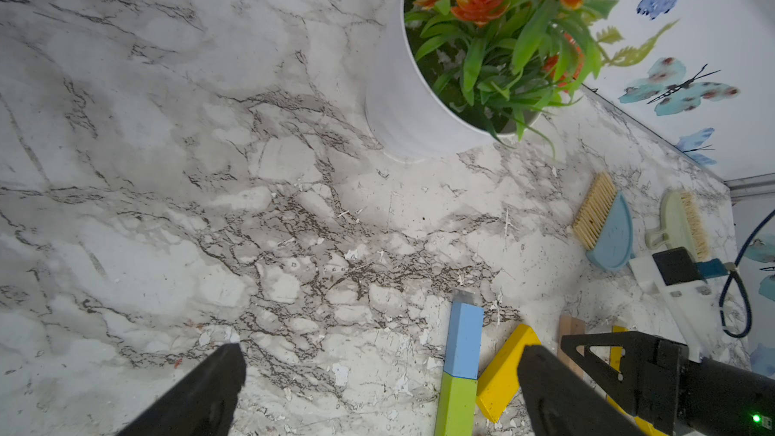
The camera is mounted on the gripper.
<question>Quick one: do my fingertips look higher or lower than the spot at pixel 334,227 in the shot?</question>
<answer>lower</answer>
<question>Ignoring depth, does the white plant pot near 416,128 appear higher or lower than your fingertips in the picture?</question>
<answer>higher</answer>
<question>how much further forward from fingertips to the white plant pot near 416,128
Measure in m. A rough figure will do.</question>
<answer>0.15 m</answer>
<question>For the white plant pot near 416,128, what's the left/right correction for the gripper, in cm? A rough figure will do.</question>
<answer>right 3 cm</answer>
